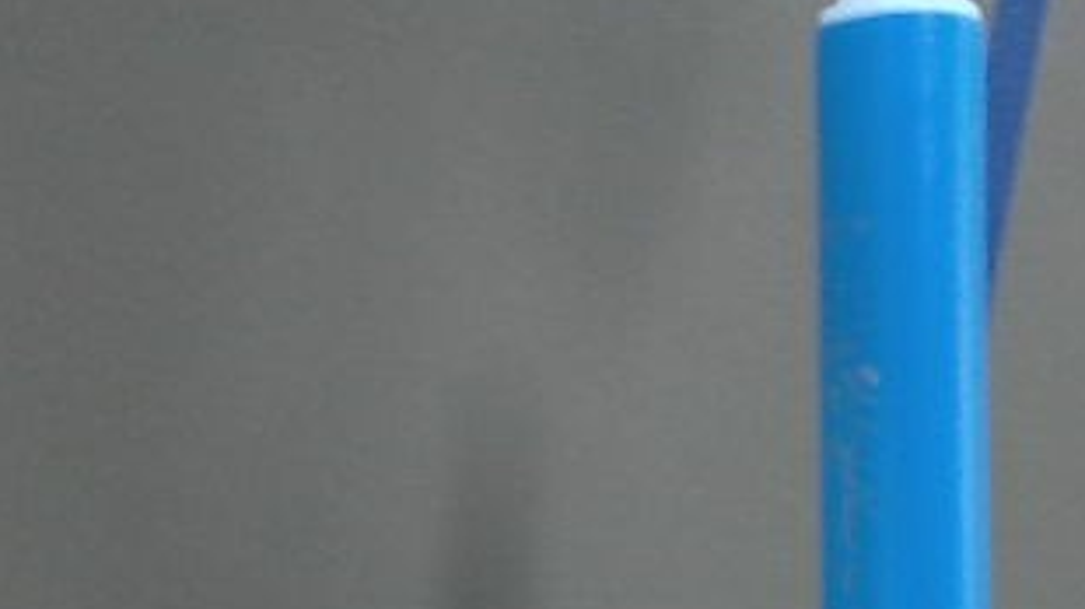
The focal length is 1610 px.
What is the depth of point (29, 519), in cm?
27.7
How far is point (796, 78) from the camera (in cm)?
29.5
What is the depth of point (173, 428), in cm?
28.1
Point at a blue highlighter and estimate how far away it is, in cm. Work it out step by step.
Position in the image: (908, 519)
Endpoints: (824, 532), (988, 532)
Size in the image = 988 - 824 = 164 px
True size ≈ 1.4 cm
Distance = focal length · true size / size in the image = 1610 · 1.4 / 164 = 13.7 cm
